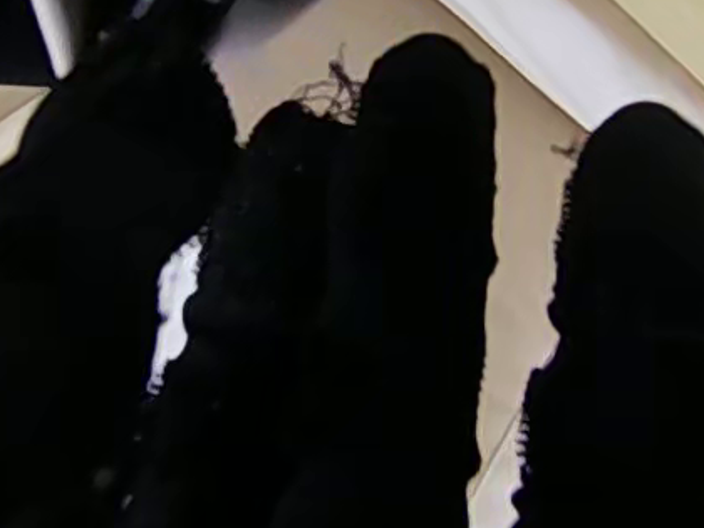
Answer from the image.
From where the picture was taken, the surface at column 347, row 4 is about 54 centimetres away.
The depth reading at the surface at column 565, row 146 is 51 centimetres.
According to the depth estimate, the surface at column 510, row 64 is 53 centimetres from the camera.
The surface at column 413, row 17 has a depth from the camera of 54 centimetres.
